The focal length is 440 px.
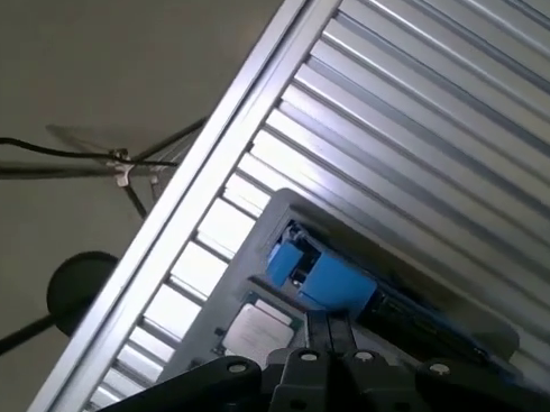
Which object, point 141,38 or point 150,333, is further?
point 141,38

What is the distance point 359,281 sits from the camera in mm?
177

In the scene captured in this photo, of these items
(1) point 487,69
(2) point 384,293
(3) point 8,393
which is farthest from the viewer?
(3) point 8,393

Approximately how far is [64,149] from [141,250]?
3.167 feet

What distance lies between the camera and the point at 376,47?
32.4 cm

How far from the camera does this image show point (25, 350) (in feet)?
4.02

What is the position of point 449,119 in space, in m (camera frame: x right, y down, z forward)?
(0.132, -0.065, 0.325)

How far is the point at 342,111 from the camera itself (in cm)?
32.9

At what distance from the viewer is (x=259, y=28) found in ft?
3.71

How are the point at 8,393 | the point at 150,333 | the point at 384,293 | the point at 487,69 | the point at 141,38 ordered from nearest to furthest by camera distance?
1. the point at 384,293
2. the point at 487,69
3. the point at 150,333
4. the point at 141,38
5. the point at 8,393

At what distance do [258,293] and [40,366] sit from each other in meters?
1.16

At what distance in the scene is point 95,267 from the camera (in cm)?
116.5

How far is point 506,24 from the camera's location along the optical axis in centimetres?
31.7

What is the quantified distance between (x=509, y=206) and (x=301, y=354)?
10.78 inches

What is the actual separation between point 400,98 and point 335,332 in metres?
0.23

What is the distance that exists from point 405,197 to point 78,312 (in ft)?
3.52

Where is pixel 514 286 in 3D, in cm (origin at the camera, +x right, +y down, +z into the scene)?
(18.3, 6.2, 32.8)

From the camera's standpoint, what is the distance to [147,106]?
1154 millimetres

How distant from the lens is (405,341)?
18.1 cm

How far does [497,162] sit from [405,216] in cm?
8.1

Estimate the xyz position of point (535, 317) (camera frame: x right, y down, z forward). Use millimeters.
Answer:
(199, 85, 329)

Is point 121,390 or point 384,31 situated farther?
point 121,390

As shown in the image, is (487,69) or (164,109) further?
(164,109)
